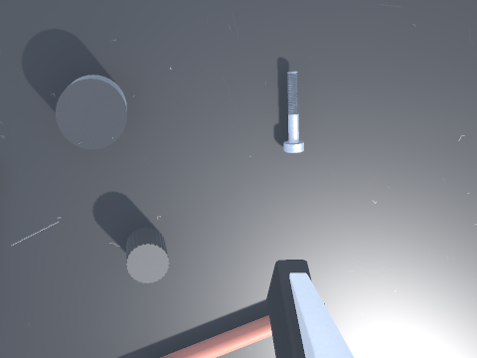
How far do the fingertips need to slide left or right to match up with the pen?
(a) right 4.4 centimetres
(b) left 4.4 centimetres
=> a
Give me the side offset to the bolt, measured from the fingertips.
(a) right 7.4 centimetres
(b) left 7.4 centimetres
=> a
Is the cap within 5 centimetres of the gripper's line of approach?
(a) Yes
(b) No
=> b
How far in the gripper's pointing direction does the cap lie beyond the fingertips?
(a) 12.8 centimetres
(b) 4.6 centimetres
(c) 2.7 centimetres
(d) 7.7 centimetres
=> d
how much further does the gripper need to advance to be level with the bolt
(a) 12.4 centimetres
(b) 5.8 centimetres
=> a
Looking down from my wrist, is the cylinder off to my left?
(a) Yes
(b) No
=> a
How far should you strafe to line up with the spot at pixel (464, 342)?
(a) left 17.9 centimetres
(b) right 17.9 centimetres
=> b
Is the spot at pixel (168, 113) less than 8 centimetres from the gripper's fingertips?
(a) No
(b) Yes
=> a
